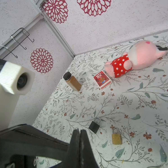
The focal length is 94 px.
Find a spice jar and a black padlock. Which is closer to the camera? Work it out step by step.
Spice jar: pixel (72, 83), depth ≈ 47.3 cm
Black padlock: pixel (95, 125), depth ≈ 32.9 cm
Compare the depths: 32.9 < 47.3
Closer to the camera: black padlock
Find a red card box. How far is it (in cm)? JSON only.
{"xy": [102, 80], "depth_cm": 42.7}
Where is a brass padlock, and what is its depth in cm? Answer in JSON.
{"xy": [116, 137], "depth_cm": 27.1}
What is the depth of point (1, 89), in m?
0.099
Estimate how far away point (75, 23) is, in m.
0.635
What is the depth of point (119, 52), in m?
0.506
